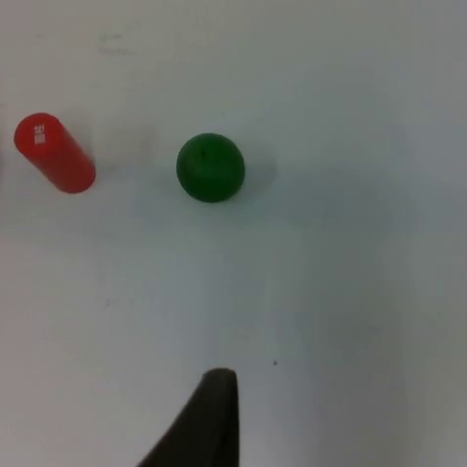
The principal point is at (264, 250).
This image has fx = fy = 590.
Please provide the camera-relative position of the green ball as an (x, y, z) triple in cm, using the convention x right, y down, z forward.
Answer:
(-3.3, -5.5, 36.4)
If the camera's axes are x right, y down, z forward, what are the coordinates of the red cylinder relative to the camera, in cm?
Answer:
(-12.8, -6.3, 34.7)
